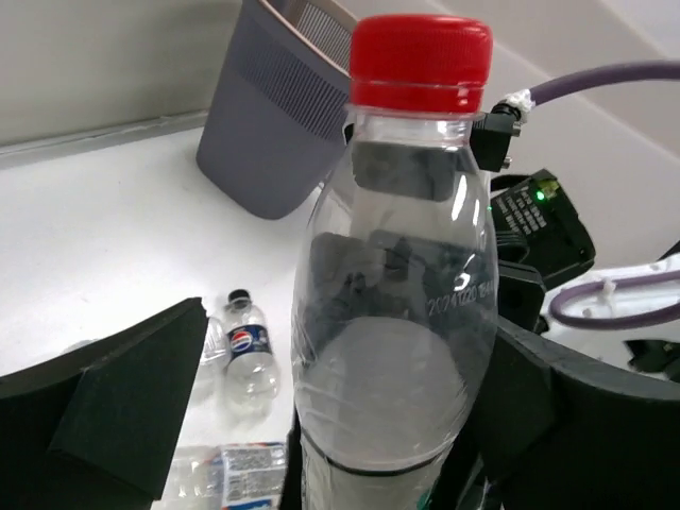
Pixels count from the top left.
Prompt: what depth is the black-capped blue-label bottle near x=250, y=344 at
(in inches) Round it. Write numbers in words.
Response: Twenty inches.

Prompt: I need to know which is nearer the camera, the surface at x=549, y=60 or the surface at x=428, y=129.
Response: The surface at x=428, y=129.

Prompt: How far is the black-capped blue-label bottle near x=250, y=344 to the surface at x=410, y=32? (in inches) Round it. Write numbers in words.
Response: Eighteen inches.

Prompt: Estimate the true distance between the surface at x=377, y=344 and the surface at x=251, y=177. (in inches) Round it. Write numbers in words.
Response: Twenty-five inches.

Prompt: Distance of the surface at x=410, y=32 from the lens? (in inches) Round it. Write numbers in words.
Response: Three inches.

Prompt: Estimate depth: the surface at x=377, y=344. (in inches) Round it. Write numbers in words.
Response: Four inches.

